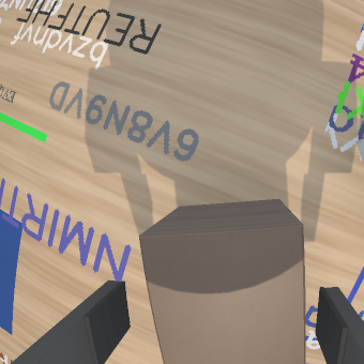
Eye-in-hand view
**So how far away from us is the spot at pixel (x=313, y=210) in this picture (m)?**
0.152

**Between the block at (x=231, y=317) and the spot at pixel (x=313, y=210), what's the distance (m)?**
0.085

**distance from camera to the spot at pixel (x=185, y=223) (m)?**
0.115

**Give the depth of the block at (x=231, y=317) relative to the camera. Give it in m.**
0.096

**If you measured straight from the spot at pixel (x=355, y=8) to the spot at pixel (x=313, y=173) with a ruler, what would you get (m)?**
0.105

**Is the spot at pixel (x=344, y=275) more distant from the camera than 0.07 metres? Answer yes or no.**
Yes.

